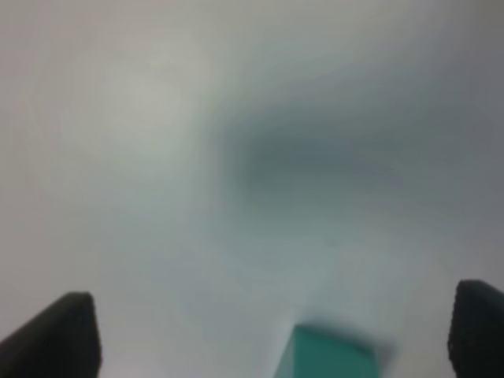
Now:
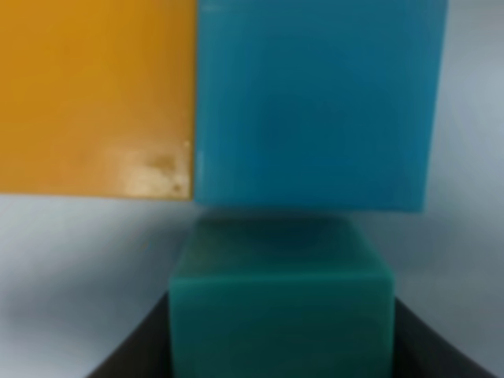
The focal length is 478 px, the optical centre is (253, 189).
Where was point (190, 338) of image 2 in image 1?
out of view
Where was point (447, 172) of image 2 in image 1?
out of view
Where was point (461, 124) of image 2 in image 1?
out of view
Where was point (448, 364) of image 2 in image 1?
on the gripper
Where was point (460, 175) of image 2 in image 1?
out of view
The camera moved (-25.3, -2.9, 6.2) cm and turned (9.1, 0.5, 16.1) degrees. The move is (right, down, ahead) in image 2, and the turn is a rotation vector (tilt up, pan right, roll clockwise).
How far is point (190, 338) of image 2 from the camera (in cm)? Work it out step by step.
In image 1: out of view, so can't triangulate
Estimated depth ≈ 9.5 cm
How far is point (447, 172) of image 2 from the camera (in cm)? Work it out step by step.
In image 1: out of view, so can't triangulate
Estimated depth ≈ 12.2 cm
